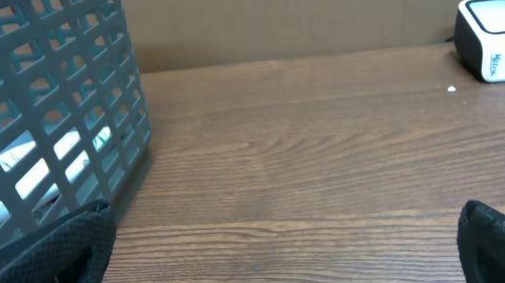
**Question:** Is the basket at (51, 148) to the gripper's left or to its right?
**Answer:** left

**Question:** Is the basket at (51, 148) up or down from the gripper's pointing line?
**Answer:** down

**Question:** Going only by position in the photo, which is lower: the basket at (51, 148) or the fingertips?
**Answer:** the fingertips

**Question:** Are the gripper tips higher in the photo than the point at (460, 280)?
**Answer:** yes

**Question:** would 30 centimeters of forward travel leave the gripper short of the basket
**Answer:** no

